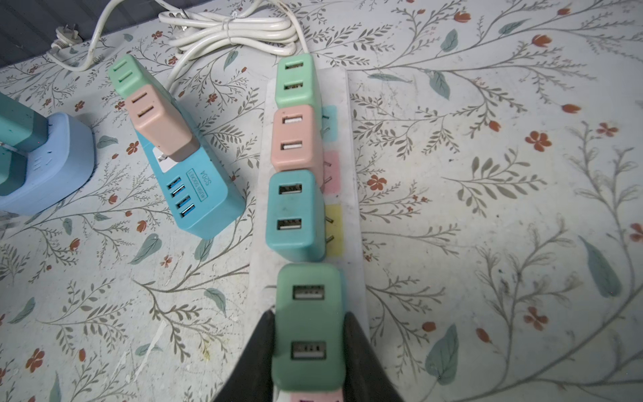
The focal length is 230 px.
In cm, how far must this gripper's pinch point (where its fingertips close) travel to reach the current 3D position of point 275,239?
3.8

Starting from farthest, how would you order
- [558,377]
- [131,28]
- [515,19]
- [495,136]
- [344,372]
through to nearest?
[131,28], [515,19], [495,136], [558,377], [344,372]

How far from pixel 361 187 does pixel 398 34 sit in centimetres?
17.7

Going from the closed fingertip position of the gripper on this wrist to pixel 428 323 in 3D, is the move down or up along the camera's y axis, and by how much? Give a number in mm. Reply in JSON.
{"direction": "down", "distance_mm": 29}

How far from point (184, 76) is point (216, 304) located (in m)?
0.269

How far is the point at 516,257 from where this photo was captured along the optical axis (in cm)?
15.3

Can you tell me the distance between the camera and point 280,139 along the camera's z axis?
132 mm

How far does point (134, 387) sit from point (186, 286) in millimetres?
73

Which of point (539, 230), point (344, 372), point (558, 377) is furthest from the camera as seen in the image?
point (539, 230)

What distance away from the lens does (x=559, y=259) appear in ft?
0.485

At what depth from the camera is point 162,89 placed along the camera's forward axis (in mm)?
212

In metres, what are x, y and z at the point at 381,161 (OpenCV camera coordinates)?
(0.063, -0.028, 0.197)

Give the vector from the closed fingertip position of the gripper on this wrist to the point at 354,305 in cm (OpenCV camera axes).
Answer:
(2.8, 1.2, 4.2)

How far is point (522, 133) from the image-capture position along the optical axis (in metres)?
0.182

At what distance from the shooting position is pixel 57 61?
0.348 meters

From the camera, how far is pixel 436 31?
238 millimetres

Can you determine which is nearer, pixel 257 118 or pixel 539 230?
pixel 539 230

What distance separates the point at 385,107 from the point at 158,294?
0.259m

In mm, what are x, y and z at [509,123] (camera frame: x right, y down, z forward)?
(166, -56, 187)

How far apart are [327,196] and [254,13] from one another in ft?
0.975

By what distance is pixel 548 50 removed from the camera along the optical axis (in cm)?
20.4

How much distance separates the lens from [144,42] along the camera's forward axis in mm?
344

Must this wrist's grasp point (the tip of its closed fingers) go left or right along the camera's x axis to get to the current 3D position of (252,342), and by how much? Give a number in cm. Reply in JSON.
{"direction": "left", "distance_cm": 1.8}

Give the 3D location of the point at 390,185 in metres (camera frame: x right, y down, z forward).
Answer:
(0.067, -0.008, 0.188)

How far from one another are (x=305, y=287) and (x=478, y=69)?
24.9 cm

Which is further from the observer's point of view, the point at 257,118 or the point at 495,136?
the point at 257,118

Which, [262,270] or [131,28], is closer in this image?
[262,270]
